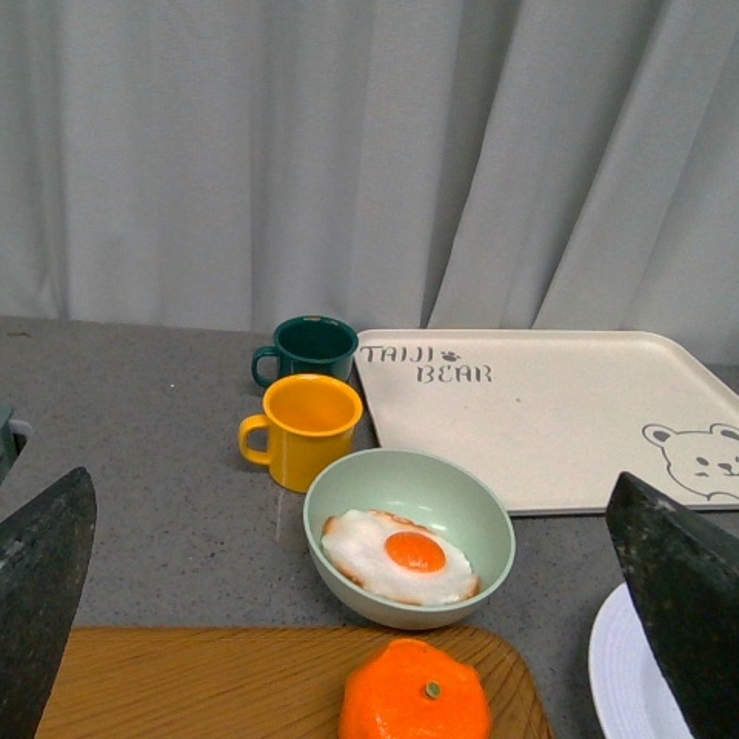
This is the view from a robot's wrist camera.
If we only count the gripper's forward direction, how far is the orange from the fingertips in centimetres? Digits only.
9.7
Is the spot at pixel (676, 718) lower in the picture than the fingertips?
yes
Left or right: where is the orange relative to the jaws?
right
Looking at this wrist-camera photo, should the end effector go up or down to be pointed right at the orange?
down
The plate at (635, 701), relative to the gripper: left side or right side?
right
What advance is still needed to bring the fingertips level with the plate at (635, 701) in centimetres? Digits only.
12.2
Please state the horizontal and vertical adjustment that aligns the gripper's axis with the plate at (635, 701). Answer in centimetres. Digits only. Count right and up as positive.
[18.0, -25.4]
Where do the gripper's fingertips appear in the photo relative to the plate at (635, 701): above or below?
above
